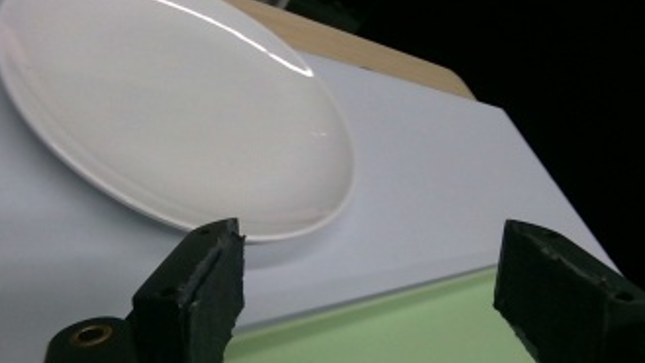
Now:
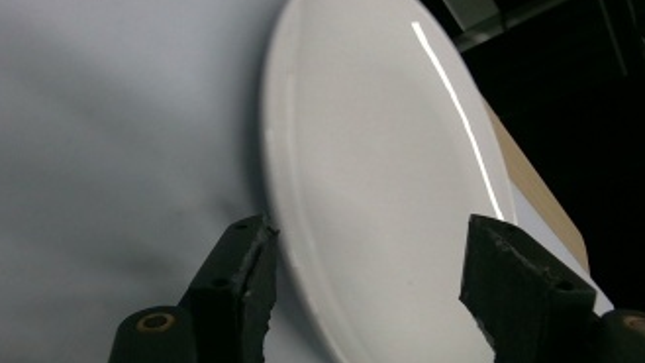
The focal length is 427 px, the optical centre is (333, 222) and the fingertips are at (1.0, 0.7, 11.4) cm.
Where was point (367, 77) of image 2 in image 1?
[123, 42]
